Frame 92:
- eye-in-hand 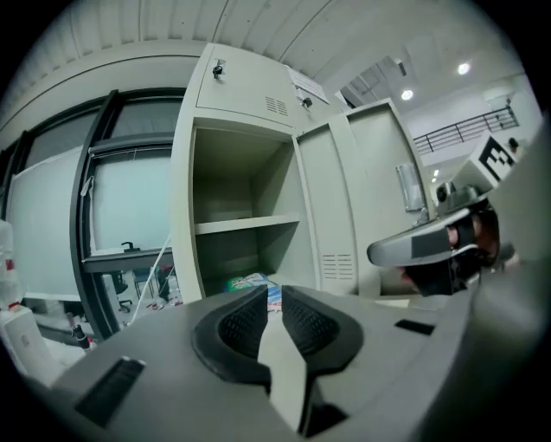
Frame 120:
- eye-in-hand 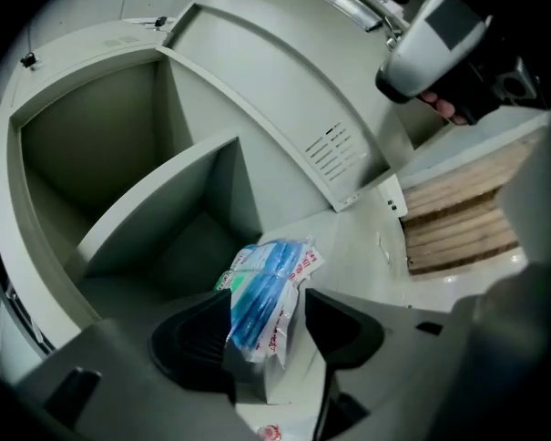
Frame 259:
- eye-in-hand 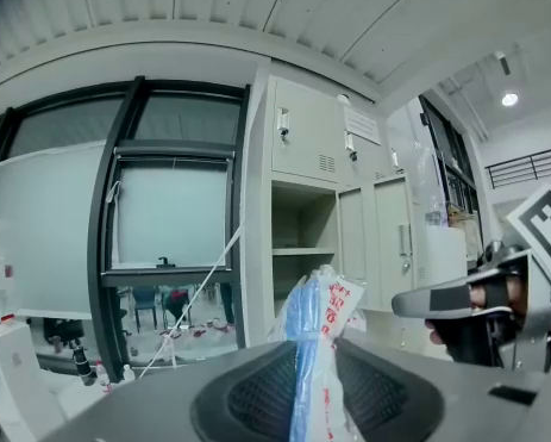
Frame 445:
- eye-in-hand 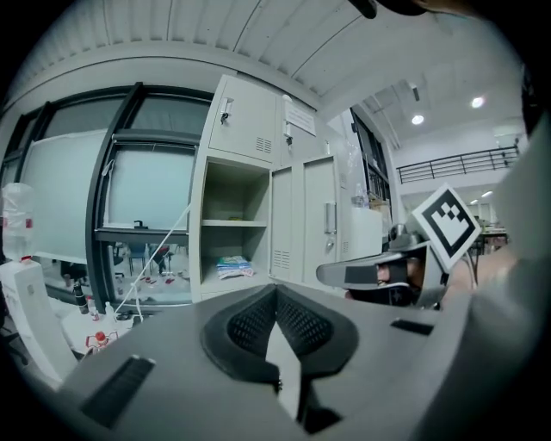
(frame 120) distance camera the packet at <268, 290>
136 mm
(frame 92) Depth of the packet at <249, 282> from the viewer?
322 mm
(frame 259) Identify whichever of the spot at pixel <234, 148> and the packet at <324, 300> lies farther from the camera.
The spot at pixel <234, 148>
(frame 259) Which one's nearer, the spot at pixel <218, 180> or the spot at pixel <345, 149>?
The spot at pixel <345, 149>
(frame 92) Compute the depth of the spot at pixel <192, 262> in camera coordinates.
174 mm
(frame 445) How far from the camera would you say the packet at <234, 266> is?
456 mm
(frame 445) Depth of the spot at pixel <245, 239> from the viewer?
787 mm
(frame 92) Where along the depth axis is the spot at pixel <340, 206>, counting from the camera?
268 mm
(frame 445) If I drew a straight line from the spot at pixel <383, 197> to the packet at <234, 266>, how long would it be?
4794 mm
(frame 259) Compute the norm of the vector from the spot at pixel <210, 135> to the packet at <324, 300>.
1645 mm
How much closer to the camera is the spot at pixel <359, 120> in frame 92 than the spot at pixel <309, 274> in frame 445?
174 mm
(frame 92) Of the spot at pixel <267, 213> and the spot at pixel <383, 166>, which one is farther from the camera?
The spot at pixel <267, 213>
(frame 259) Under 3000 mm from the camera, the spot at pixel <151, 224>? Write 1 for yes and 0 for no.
1
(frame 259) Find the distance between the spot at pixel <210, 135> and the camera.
1451 mm
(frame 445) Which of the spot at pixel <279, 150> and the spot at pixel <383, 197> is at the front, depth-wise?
The spot at pixel <279, 150>
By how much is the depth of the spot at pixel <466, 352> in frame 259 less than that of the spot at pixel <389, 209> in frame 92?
127 mm
